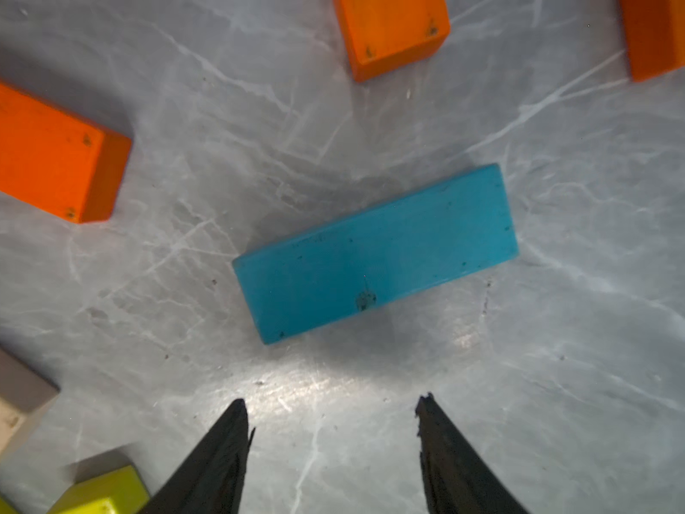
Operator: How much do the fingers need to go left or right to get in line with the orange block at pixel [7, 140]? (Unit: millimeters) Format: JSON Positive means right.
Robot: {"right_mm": -101}
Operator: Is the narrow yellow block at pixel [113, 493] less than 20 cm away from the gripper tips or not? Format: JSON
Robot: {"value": true}
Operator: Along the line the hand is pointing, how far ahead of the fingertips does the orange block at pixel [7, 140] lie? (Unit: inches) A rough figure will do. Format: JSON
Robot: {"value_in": 1}
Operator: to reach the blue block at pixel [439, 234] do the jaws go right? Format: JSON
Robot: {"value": true}
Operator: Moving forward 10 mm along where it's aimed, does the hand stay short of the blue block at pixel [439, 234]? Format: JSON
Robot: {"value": true}
